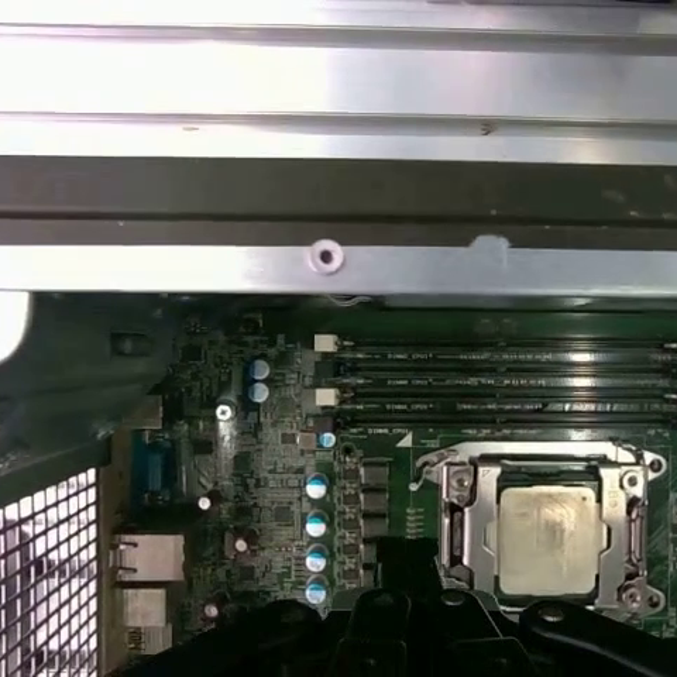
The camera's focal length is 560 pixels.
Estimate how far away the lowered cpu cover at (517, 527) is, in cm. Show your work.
Actual size ≈ 8.3 cm
Endpoints: (437, 527), (644, 529)
Apparent size = √((644 - 437)² + (529 - 527)²) = 207 px
Depth = focal length · actual size / apparent size = 560 · 8.3 / 207 = 22.5 cm
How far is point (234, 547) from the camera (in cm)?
22.1
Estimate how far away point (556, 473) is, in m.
0.224
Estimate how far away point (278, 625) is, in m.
0.101
